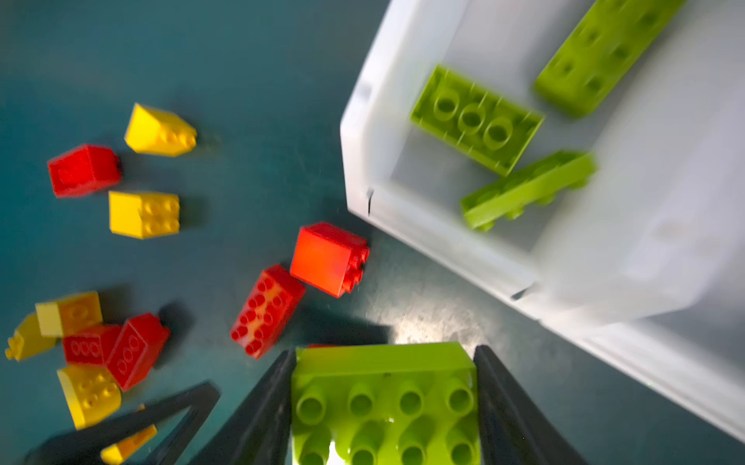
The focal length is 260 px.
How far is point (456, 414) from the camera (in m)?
0.081
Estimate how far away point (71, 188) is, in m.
0.251
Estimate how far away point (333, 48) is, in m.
0.190
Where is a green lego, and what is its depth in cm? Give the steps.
Location: (619, 26)
Endpoints: (581, 20), (632, 63)
Size in the image = √((632 - 581)² + (63 - 20)²) = 67 px
Real size ≈ 3.1 cm
Depth = focal length · real size / size in the image = 260 · 3.1 / 67 = 12.0 cm
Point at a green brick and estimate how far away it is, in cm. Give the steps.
Location: (384, 402)
Endpoints: (292, 407), (476, 403)
Size in the image = √((476 - 292)² + (407 - 403)²) = 184 px
Real size ≈ 5.7 cm
Depth = focal length · real size / size in the image = 260 · 5.7 / 184 = 8.1 cm
